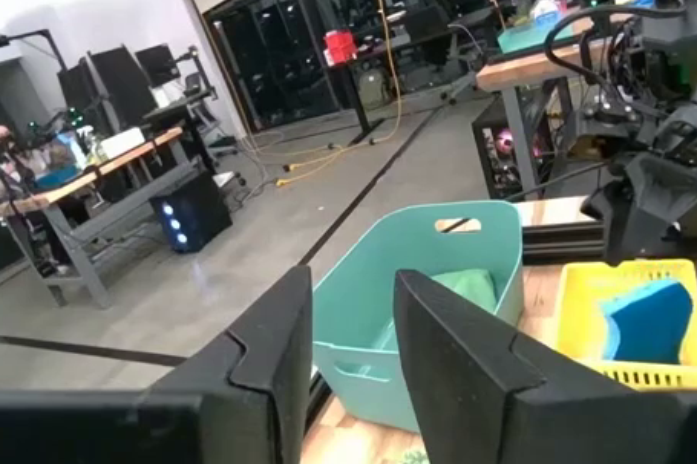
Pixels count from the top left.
In which direction and by how much should the end effector translate sideways to align with the blue sponge?
A: left by 28.3 centimetres
B: right by 28.3 centimetres
Answer: B
In the wrist cam view, is the blue sponge up or down from where the gripper points, and by how much?
A: up by 18.3 centimetres
B: down by 18.3 centimetres
Answer: B
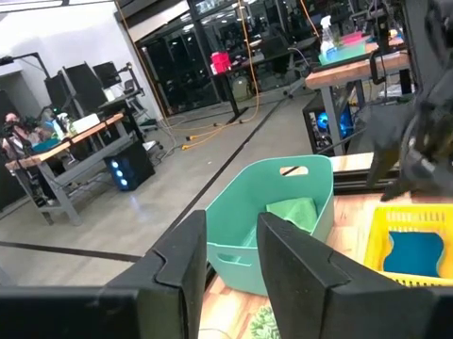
In which direction and by how much should the end effector translate sideways to align with the blue sponge?
A: left by 28.8 centimetres
B: right by 28.8 centimetres
Answer: B
In the wrist cam view, is the blue sponge up or down from where the gripper points, and by how much?
A: up by 20.5 centimetres
B: down by 20.5 centimetres
Answer: B
